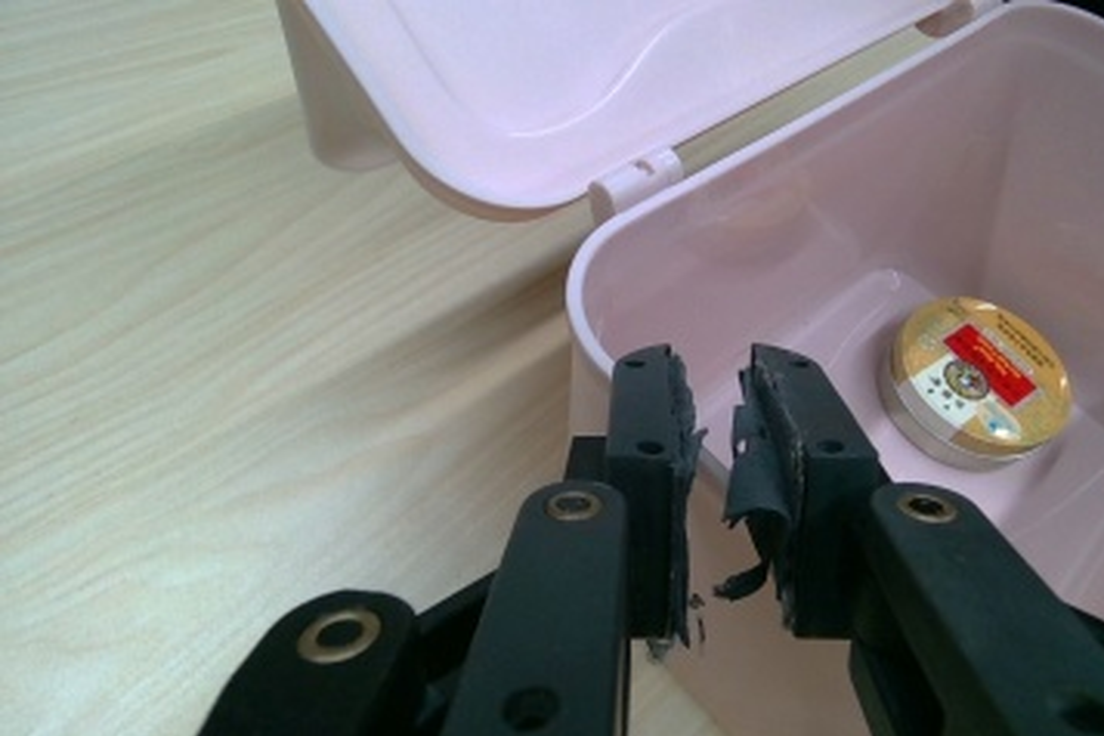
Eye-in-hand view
Query: For the round candy tin at (x=975, y=381), is its width over 3cm?
Result: Yes
